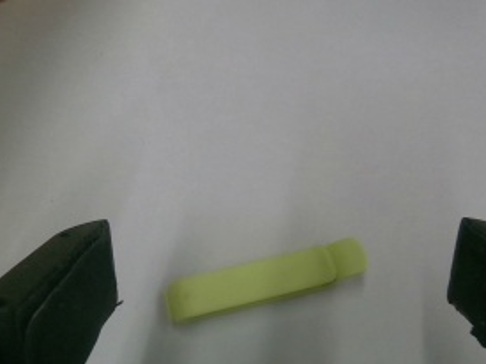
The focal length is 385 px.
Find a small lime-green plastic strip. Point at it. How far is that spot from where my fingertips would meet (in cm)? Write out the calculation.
Where the fingertips would meet: pixel (276, 237), depth ≈ 11.4 cm
Small lime-green plastic strip: pixel (267, 281), depth ≈ 13.1 cm
Ahead = object depth − fingertip depth = 13.1 − 11.4 = 1.7 cm
Right of the fingertips ≈ -0.2 cm
Down from the fingertips ≈ 1.6 cm
Straight-line distance = √(ahead² + right² + down²) = √(1.7² + (-0.2)² + 1.6²) = 2.3 cm
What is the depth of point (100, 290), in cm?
8.4
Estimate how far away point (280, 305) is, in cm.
14.0
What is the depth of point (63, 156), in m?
0.160
